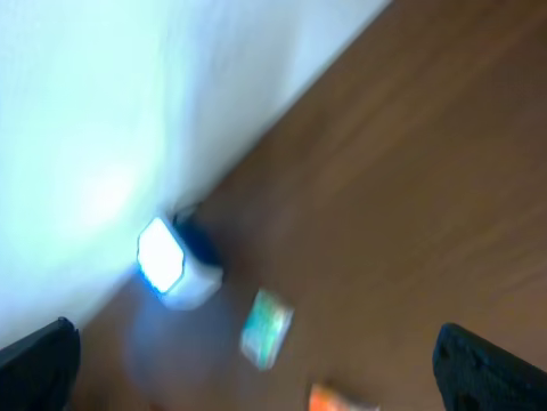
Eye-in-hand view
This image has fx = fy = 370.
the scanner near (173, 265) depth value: 54.4 cm
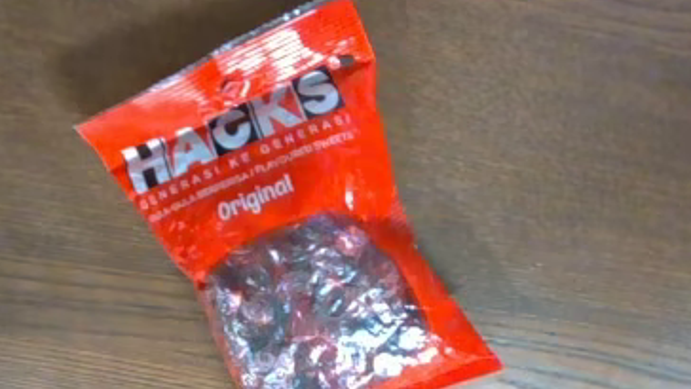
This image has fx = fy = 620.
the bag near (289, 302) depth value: 23.4 cm
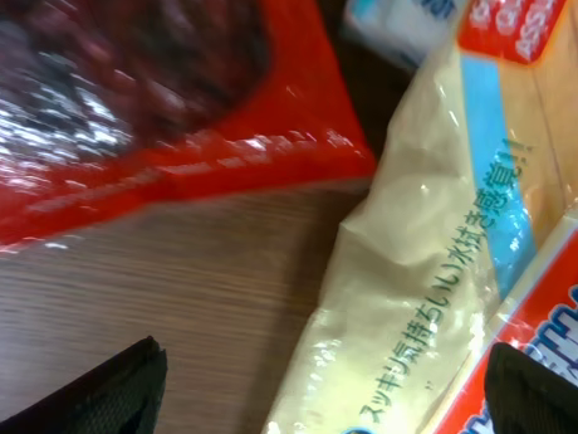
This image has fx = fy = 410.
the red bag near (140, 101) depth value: 10.5 cm
